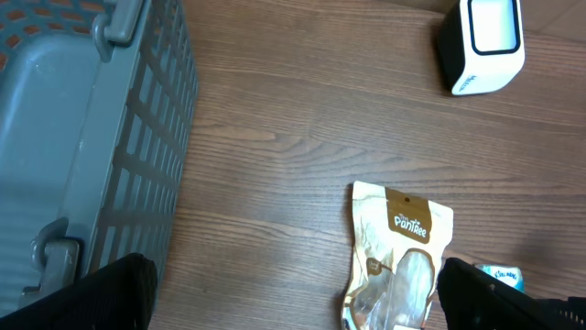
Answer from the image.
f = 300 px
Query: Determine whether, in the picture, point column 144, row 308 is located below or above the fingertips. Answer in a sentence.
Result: In the picture, point column 144, row 308 is below the fingertips.
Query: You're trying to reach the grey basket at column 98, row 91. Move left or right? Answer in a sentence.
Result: I'm going with left.
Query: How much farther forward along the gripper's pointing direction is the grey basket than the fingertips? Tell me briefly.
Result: Looks like 8.7 cm.
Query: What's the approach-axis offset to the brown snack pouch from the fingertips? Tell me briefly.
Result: 23.1 cm in the pointing direction.
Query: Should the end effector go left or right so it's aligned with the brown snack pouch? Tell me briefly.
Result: Going by the photo, right.
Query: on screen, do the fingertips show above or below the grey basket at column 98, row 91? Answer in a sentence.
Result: The fingertips appear below the grey basket at column 98, row 91 in the picture.
